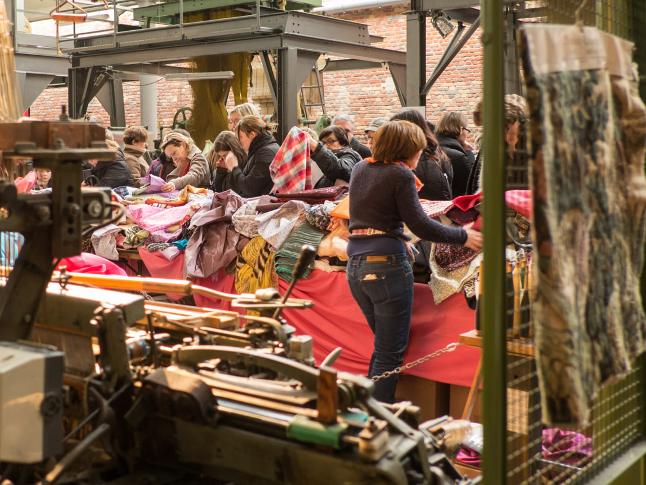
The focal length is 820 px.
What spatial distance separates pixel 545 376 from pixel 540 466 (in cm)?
44

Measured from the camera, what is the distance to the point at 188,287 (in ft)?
7.17

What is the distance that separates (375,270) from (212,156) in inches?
113

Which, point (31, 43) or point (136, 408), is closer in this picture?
point (136, 408)

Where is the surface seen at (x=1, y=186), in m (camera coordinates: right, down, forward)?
(-0.58, -0.10, 1.43)

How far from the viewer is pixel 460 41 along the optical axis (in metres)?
6.56

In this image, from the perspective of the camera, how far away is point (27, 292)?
4.99ft

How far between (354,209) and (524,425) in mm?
1649

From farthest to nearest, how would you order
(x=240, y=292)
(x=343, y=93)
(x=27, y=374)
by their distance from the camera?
(x=343, y=93), (x=240, y=292), (x=27, y=374)

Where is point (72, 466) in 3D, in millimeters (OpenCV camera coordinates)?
(-521, 466, 1660)

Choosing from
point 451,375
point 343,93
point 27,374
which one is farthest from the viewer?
point 343,93

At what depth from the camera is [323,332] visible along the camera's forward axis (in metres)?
4.39

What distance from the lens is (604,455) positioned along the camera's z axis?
74.4 inches

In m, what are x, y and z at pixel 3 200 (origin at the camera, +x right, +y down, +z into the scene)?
(-0.58, -0.08, 1.45)

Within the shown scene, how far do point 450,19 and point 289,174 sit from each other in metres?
2.57

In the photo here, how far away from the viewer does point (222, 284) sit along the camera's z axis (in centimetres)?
476

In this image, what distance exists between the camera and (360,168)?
3689 mm

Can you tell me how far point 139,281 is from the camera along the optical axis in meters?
2.30

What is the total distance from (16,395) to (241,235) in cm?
338

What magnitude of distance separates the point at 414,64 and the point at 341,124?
755 millimetres

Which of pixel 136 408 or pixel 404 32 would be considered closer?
pixel 136 408

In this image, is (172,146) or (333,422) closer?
(333,422)

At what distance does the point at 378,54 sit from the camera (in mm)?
7868
